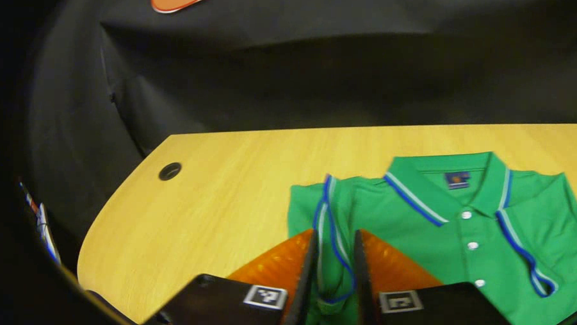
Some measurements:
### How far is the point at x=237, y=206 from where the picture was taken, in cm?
Approximately 24.6cm.

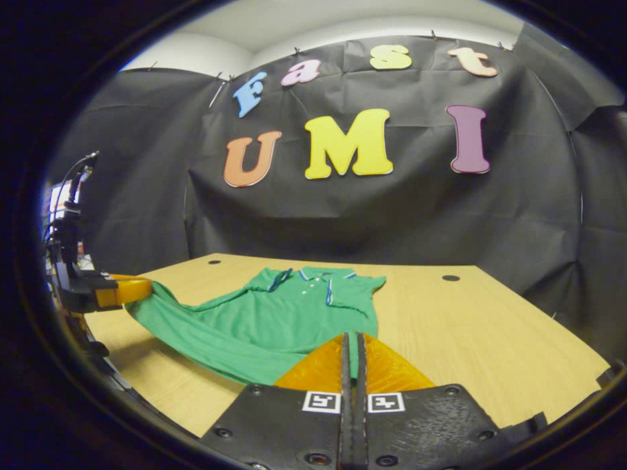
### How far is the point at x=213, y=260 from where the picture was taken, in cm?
Approximately 86.1cm.

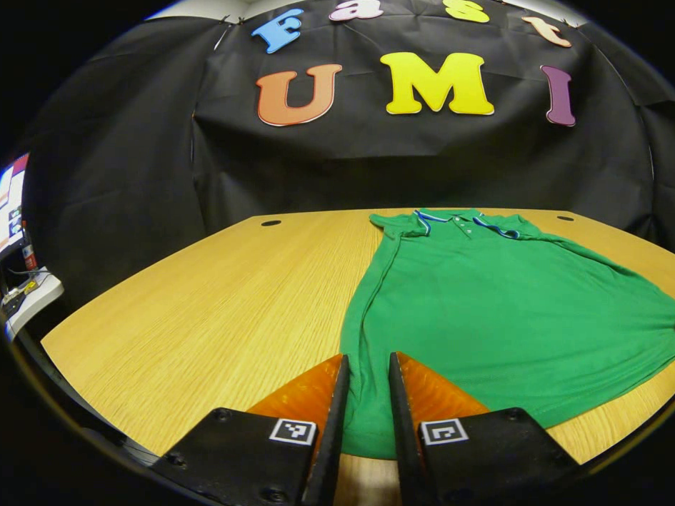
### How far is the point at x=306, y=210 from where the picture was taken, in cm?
Approximately 78.0cm.

